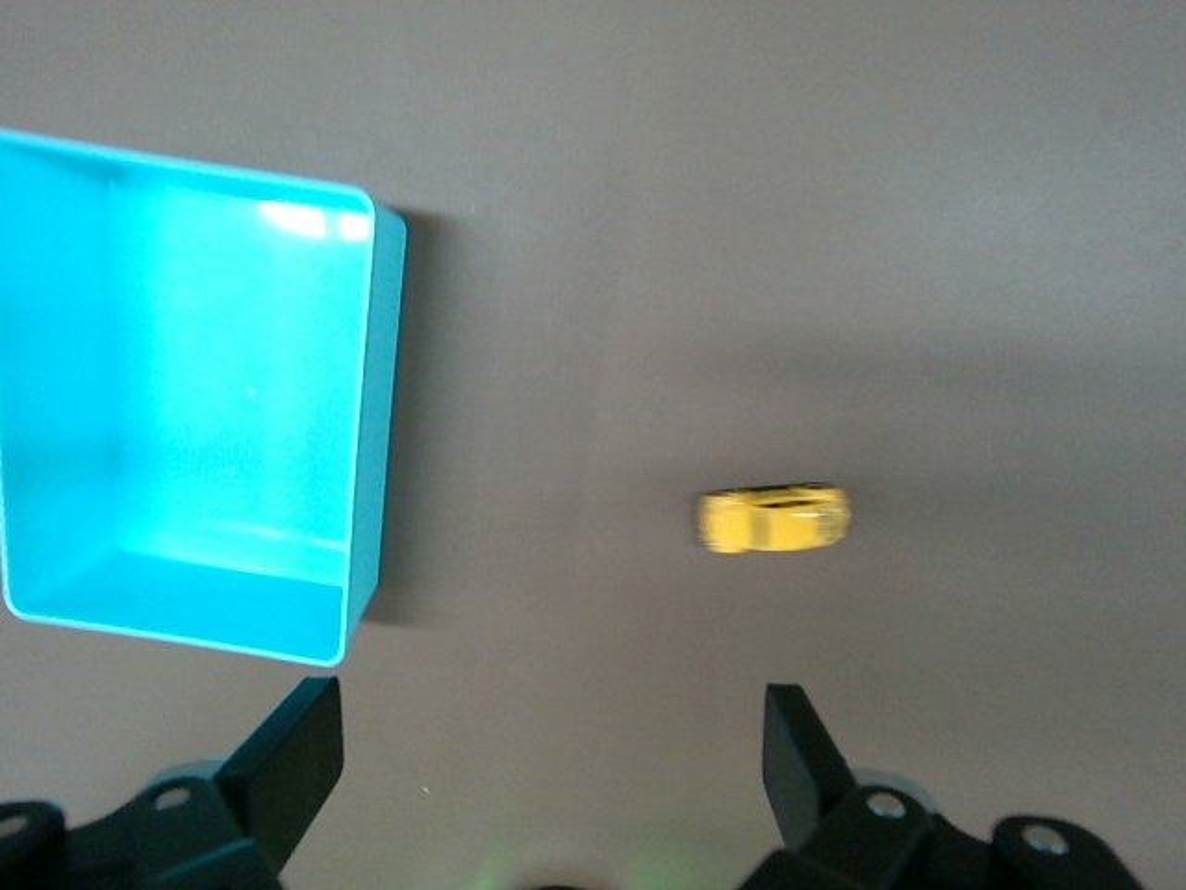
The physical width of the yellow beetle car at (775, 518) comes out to 1.9 inches.
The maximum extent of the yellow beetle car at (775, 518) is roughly 4.5 inches.
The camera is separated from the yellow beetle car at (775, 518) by 21.1 inches.
